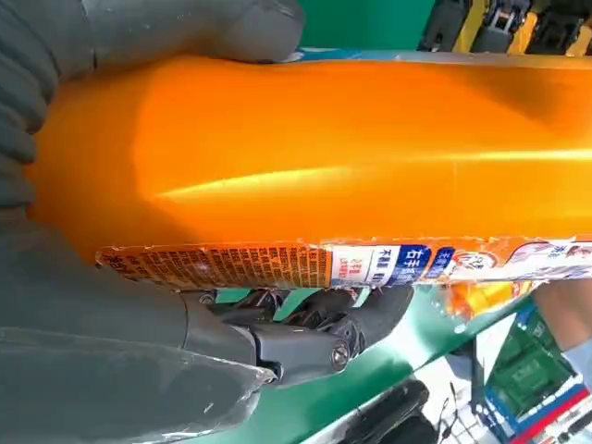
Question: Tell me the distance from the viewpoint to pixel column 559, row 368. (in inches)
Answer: 87.9 in

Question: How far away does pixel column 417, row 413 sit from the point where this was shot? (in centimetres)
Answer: 81.2 cm

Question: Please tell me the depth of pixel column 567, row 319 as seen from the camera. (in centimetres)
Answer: 66.7 cm

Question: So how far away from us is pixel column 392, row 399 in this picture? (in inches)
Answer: 29.3 in

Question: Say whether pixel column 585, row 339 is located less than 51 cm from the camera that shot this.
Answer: no

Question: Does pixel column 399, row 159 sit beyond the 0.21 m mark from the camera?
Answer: no

